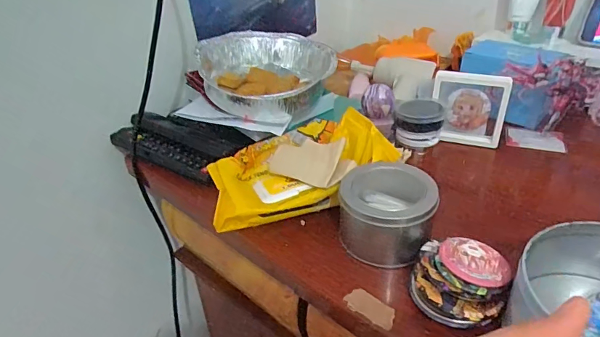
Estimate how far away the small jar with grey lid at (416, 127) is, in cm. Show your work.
Opposite edges: (394, 122), (443, 122)
True span ~ 6.2 cm
Span in the image = 443 - 394 = 49 px
Focal length ~ 420 px
Depth = focal length * true span / span in the image = 420 * 6.2 / 49 = 53.1 cm
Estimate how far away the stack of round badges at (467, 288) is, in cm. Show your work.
Opposite edges: (409, 283), (510, 283)
True span ~ 8.0 cm
Span in the image = 510 - 409 = 101 px
Depth = focal length * true span / span in the image = 420 * 8.0 / 101 = 33.3 cm
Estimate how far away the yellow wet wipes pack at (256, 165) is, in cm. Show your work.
Opposite edges: (213, 226), (401, 153)
True span ~ 22.4 cm
Span in the image = sqrt((401 - 213)**2 + (226 - 153)**2) = 202 px
Depth = focal length * true span / span in the image = 420 * 22.4 / 202 = 46.6 cm
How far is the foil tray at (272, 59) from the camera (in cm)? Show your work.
Opposite edges: (197, 67), (336, 67)
True span ~ 19.1 cm
Span in the image = 336 - 197 = 139 px
Depth = focal length * true span / span in the image = 420 * 19.1 / 139 = 57.7 cm
